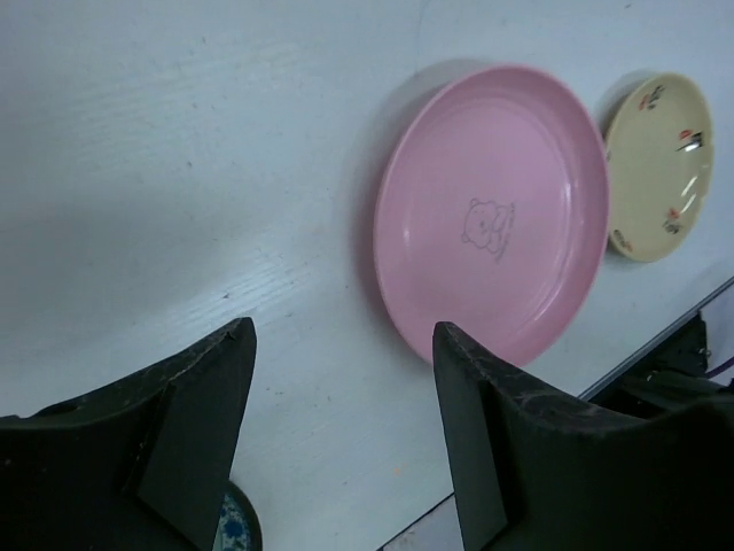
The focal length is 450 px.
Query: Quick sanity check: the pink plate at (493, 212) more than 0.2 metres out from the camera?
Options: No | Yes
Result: Yes
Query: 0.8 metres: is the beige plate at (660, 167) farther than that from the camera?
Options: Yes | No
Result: No
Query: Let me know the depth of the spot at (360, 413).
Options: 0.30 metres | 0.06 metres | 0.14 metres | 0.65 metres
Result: 0.30 metres
